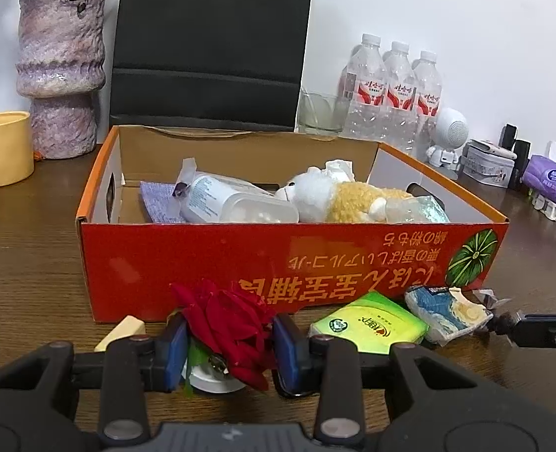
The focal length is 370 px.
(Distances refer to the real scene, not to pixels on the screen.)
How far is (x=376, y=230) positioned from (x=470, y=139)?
673 mm

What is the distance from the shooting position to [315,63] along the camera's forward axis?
1.959 ft

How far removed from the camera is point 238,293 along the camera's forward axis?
14.6cm

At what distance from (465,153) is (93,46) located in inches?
29.72

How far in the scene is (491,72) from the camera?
680 millimetres

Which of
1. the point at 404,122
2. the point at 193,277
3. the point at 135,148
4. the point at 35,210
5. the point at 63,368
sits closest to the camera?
the point at 63,368

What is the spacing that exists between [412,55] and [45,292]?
698mm

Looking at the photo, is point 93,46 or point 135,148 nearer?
point 135,148

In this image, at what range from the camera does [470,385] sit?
0.243ft

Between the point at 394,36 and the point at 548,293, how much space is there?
1.666ft

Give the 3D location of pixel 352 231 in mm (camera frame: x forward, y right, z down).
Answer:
(221, 45, 3)

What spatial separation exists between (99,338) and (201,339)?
9.9 centimetres

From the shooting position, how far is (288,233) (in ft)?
0.68

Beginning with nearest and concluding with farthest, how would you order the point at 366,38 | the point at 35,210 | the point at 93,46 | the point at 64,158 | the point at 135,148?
1. the point at 35,210
2. the point at 135,148
3. the point at 93,46
4. the point at 64,158
5. the point at 366,38

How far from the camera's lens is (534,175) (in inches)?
24.05

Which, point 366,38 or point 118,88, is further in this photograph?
point 366,38

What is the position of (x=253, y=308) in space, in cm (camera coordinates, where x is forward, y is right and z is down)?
(14.5, -0.9, 3.3)

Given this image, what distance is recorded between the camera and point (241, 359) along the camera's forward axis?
13.0cm

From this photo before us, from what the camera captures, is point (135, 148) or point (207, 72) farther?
point (207, 72)

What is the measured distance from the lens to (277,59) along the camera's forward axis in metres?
0.46

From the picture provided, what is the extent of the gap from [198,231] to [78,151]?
1.260ft

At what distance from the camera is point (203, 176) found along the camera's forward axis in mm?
292

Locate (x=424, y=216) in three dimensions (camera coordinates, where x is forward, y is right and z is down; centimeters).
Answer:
(27.7, 11.6, -0.7)
